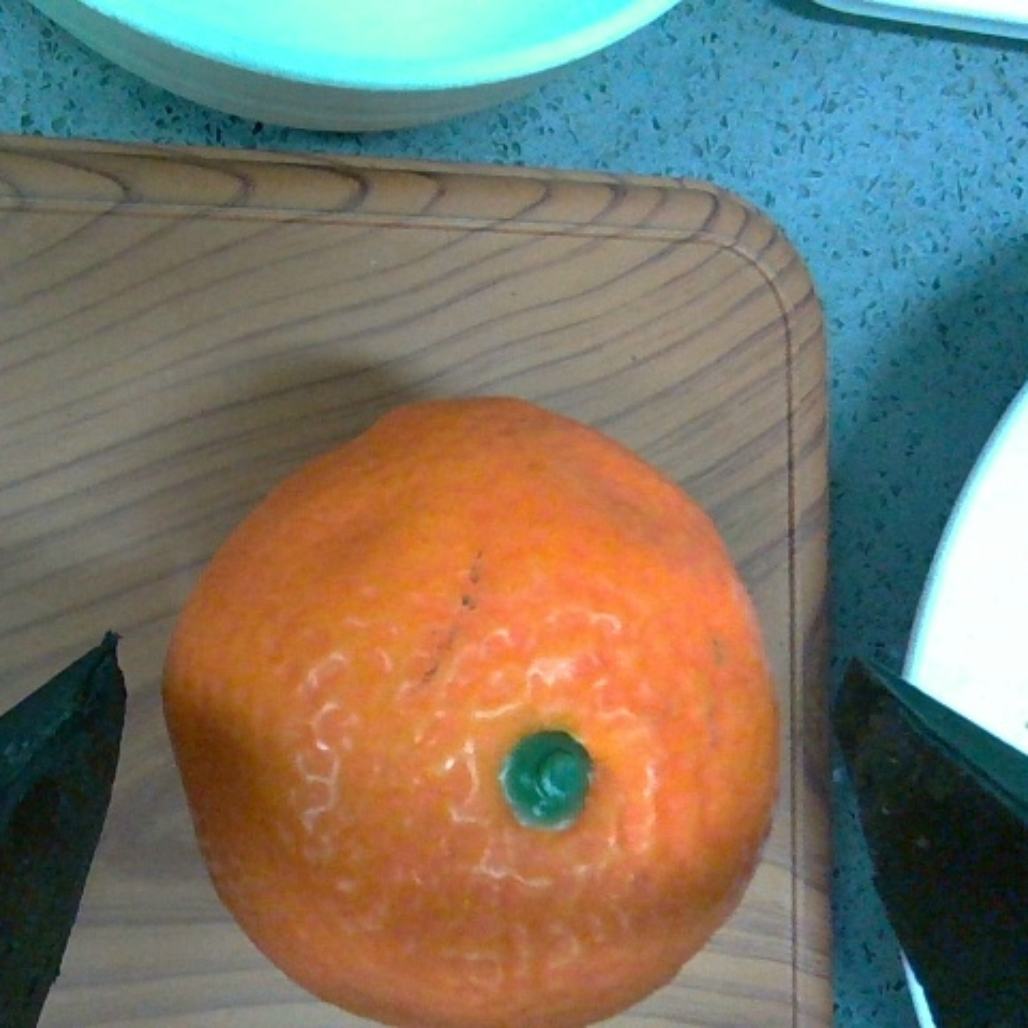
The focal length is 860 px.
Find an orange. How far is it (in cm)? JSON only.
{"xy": [459, 645], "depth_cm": 7.5}
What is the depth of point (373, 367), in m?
0.145
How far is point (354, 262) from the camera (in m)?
0.144
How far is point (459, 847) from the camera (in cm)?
7.5
